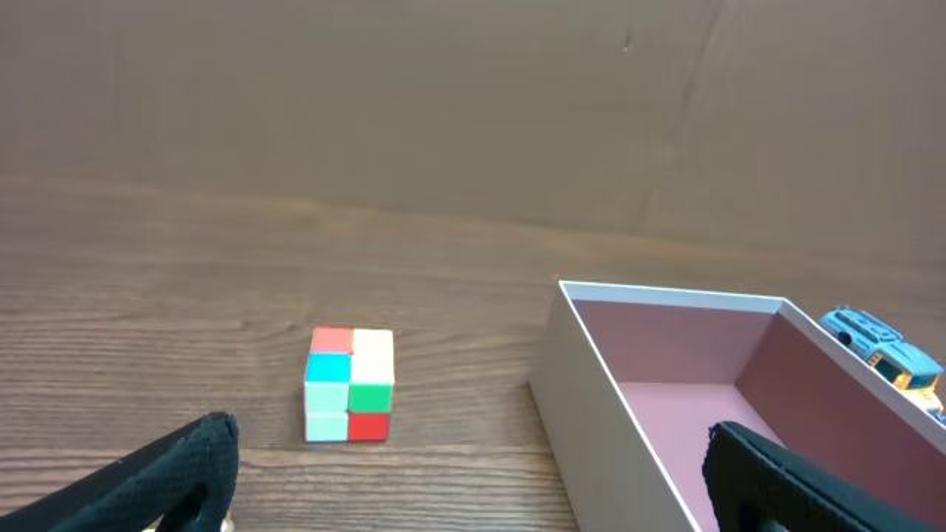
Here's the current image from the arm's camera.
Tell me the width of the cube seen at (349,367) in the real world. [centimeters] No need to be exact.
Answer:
5
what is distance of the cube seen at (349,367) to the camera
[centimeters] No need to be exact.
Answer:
28
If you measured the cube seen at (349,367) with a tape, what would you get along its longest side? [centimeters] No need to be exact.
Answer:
7
